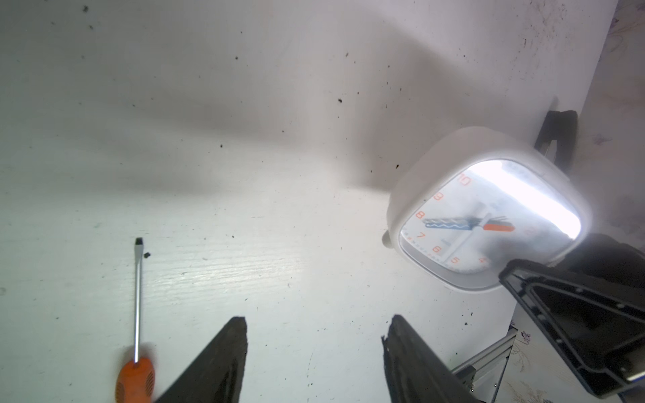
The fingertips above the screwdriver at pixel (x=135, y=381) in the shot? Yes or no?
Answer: yes
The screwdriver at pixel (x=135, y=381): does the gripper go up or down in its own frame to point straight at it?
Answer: down
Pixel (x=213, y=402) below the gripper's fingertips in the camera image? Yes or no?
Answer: yes
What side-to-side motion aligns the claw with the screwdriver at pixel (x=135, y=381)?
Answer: 108 mm left
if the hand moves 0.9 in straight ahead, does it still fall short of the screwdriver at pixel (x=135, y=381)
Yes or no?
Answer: no
